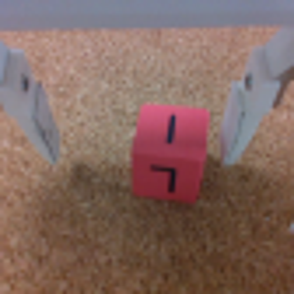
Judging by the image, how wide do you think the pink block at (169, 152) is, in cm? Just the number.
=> 3
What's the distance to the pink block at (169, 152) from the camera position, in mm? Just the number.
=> 165
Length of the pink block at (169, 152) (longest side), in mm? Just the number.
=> 48
